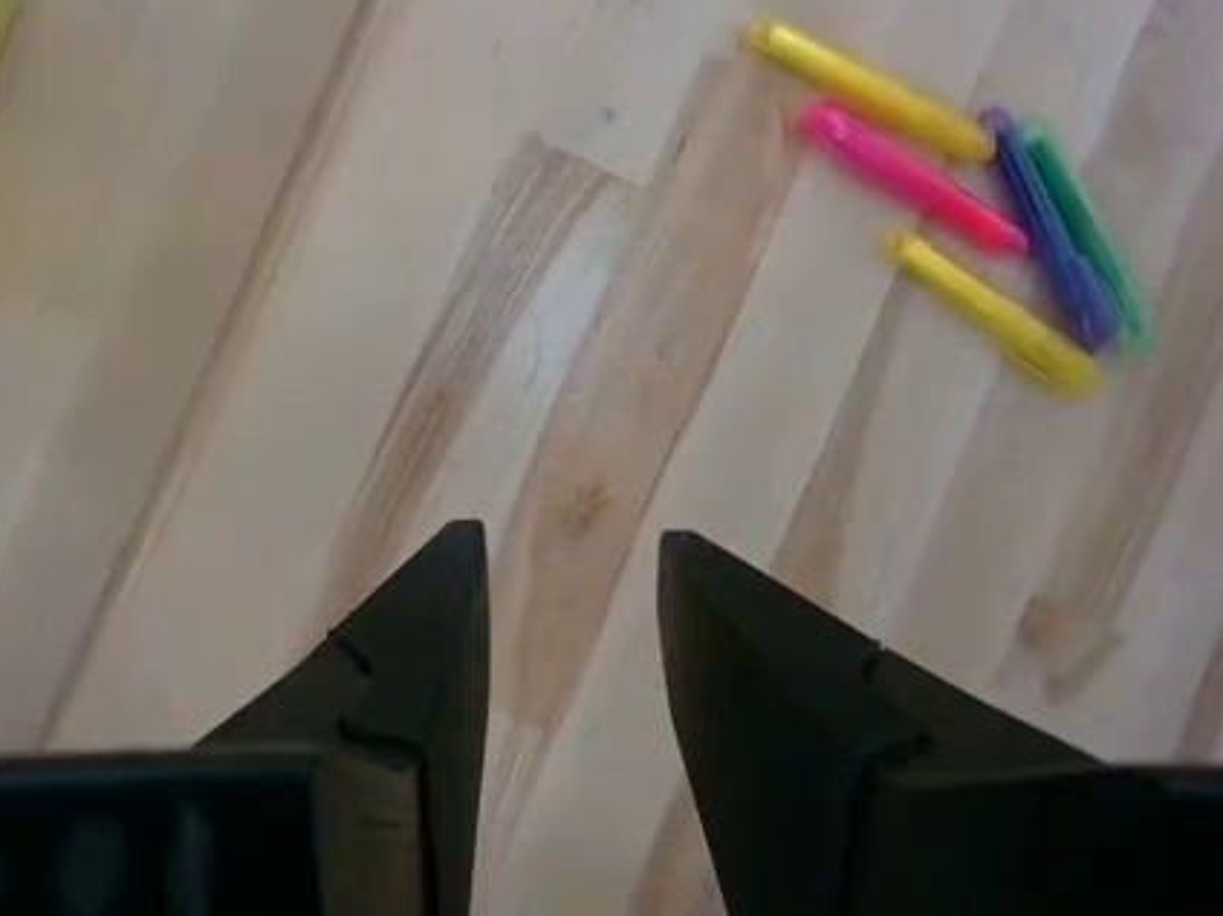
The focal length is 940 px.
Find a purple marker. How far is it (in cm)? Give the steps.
Pixel: (1074, 281)
Edge pixels: (987, 110), (1105, 346)
Span in pixels = √((1105 − 987)² + (346 − 110)²) = 264 px
True span ≈ 8.6 cm
Distance = focal length × true span / span in pixels = 940 × 8.6 / 264 = 30.6 cm
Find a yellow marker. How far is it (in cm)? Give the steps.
Pixel: (886, 102)
Edge pixels: (747, 30), (993, 153)
Span in pixels = √((993 − 747)² + (153 − 30)²) = 275 px
True span ≈ 8.8 cm
Distance = focal length × true span / span in pixels = 940 × 8.8 / 275 = 30.1 cm
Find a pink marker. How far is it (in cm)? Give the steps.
Pixel: (828, 122)
Edge pixels: (806, 111), (1024, 253)
Span in pixels = √((1024 − 806)² + (253 − 111)²) = 260 px
True span ≈ 8.5 cm
Distance = focal length × true span / span in pixels = 940 × 8.5 / 260 = 30.7 cm
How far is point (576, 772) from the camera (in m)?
0.296
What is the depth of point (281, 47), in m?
0.273
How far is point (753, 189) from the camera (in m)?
0.294
